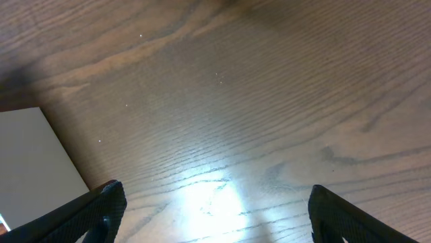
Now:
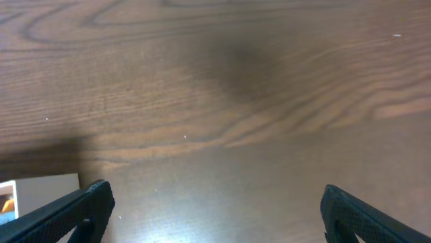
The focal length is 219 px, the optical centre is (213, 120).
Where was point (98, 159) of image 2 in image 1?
[54, 87]
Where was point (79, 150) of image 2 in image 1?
[29, 82]
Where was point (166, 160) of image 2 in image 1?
[127, 70]
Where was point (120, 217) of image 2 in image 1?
[100, 141]
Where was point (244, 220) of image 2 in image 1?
[229, 116]
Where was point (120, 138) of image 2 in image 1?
[67, 56]
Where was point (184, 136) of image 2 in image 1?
[140, 35]
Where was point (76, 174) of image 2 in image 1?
[38, 108]
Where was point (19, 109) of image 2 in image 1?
out of view
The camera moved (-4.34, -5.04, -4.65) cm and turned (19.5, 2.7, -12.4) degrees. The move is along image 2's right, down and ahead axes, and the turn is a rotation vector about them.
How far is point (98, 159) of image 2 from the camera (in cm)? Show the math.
Match in image 1: (54, 87)
Lens distortion: small
Corrected for the turn = (54, 87) rotated by (-19.5, -2.7, 12.4) degrees = (44, 126)
Shift in x = 44 − 98 = -54 px
Pixels from centre = 44 − 213 = -169 px
Depth = (focal length × move right − pixels from centre × move ahead) ÷ shift = (219 × (-4.34) − (-169) × (-4.65)) ÷ (-54) = (-950.46 − 785.85) ÷ (-54) = -1736.31 ÷ (-54) = 32.2 cm
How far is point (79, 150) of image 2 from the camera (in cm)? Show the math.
Match in image 1: (29, 82)
Lens distortion: small
Corrected for the turn = (29, 82) rotated by (-19.5, -2.7, 12.4) degrees = (22, 116)
Shift in x = 22 − 79 = -57 px
Pixels from centre = 22 − 213 = -191 px
Depth = (focal length × move right − pixels from centre × move ahead) ÷ shift = (219 × (-4.34) − (-191) × (-4.65)) ÷ (-57) = (-950.46 − 888.15) ÷ (-57) = -1838.61 ÷ (-57) = 32.3 cm
